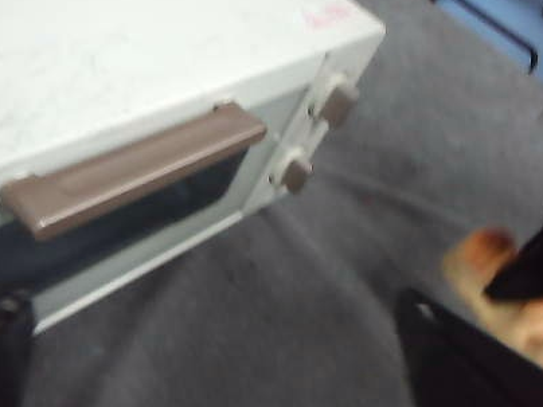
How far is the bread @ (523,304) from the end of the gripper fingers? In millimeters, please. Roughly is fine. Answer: 366
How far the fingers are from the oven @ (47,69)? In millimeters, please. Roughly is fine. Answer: 186
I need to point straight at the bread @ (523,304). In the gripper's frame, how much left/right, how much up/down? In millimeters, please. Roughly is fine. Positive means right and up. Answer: 207, -165
